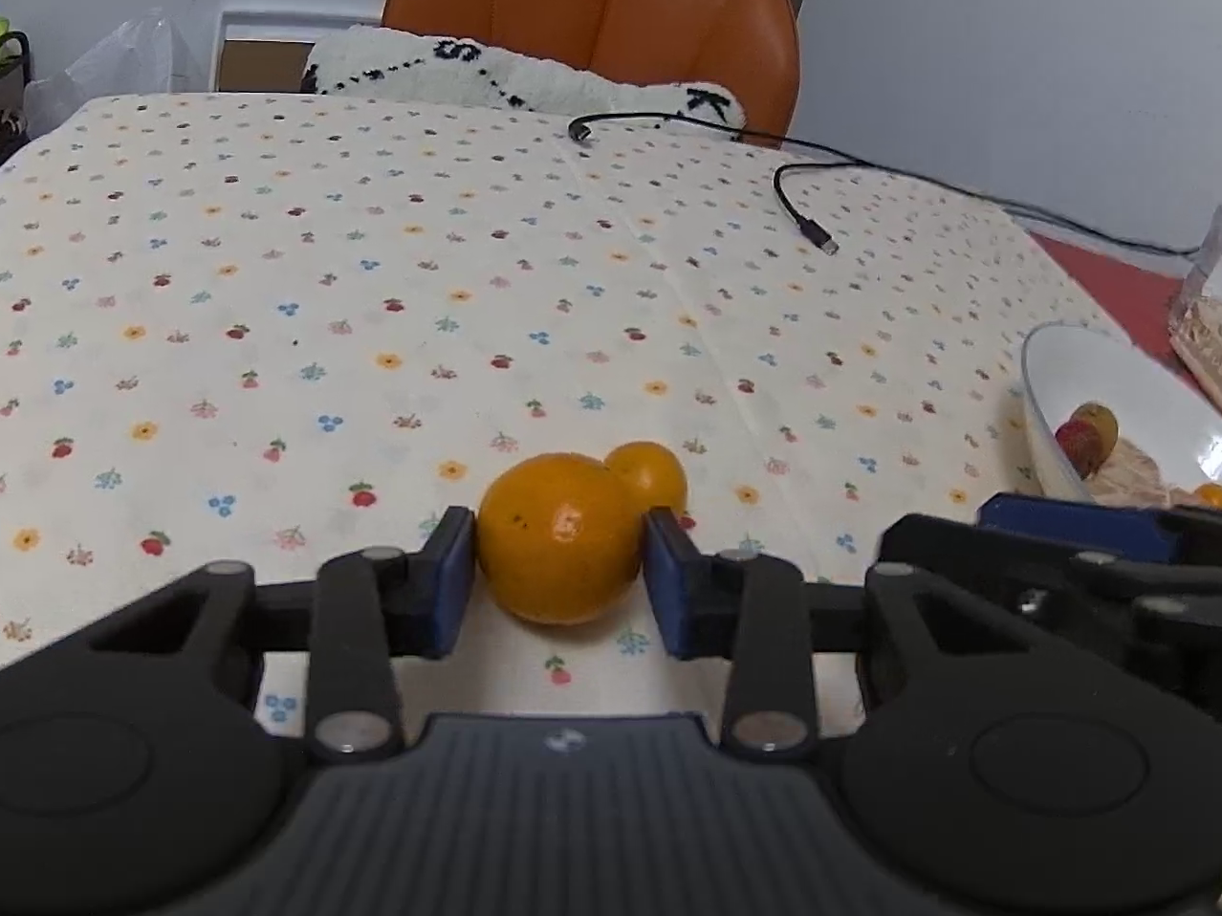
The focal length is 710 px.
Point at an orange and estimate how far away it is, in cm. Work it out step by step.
Position in the image: (557, 525)
Opposite edges: (558, 453), (558, 623)
Apparent size = 623 − 453 = 170 px
Actual size ≈ 3.6 cm
Distance from the camera = focal length × actual size / apparent size = 710 × 3.6 / 170 = 15.0 cm
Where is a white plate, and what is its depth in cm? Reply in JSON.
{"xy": [1073, 365], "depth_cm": 27.6}
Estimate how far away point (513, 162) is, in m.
0.370
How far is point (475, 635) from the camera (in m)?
0.154
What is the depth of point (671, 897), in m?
0.040
